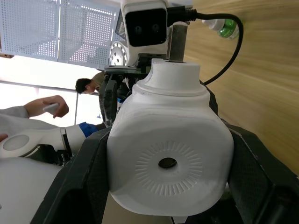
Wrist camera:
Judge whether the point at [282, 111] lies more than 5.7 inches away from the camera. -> Yep
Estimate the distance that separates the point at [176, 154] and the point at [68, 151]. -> ~11.3 inches
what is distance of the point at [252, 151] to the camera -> ~2.7 inches
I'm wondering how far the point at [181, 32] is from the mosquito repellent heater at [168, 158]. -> ~2.4 inches
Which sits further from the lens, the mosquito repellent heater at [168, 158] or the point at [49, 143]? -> The point at [49, 143]
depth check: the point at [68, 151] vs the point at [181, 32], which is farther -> The point at [68, 151]
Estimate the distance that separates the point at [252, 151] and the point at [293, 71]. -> ~9.5 inches
